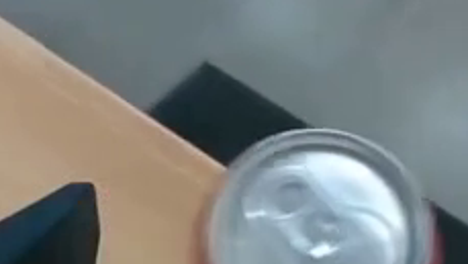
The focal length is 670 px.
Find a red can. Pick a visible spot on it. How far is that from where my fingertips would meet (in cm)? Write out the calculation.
Where the fingertips would meet: pixel (333, 217), depth ~ 10.9 cm
Red can: pixel (321, 254), depth ~ 16.2 cm
Forward = object depth - fingertip depth = 16.2 - 10.9 = 5.3 cm
Right of the fingertips ~ 0.2 cm
Down from the fingertips ~ 1.8 cm
Distance = sqrt(forward**2 + right**2 + down**2) = sqrt(5.3**2 + 0.2**2 + 1.8**2) = 5.6 cm
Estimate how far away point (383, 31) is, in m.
1.482
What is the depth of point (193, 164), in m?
0.308
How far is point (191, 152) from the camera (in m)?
0.313
